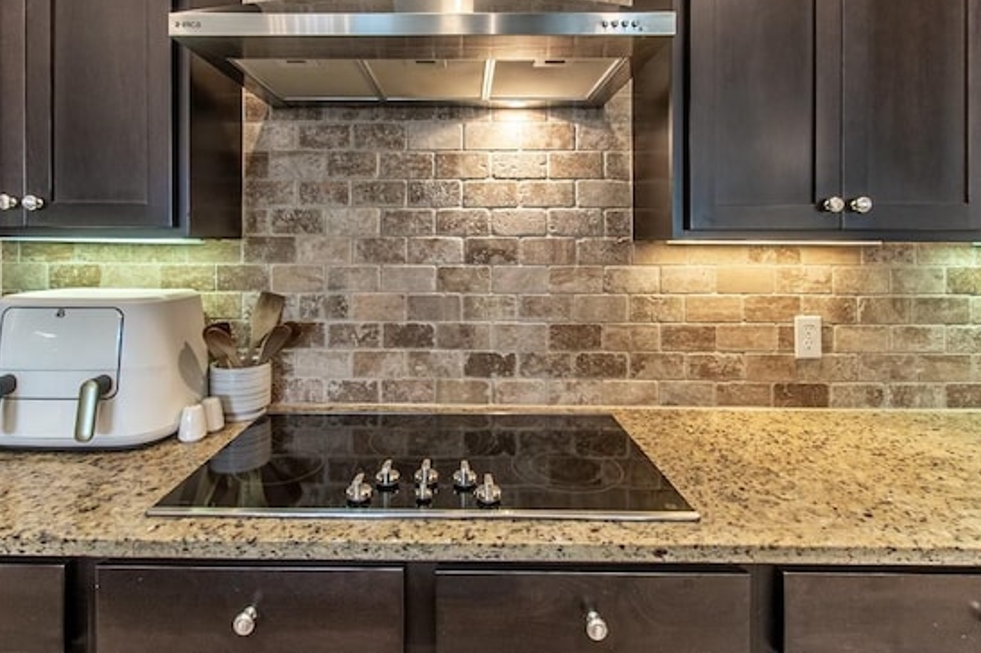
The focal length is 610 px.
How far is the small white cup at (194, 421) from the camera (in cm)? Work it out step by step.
Endpoints: (192, 404), (192, 443)
Real size: about 8.6 cm
Size in the image = 443 - 404 = 39 px
Distance from the camera = focal length * real size / size in the image = 610 * 8.6 / 39 = 134.5 cm
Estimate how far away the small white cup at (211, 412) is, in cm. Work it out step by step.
Endpoints: (209, 396), (217, 432)
Real size: about 8.7 cm
Size in the image = sqrt((217 - 209)^2 + (432 - 396)^2) = 37 px
Distance from the camera = focal length * real size / size in the image = 610 * 8.7 / 37 = 143.4 cm
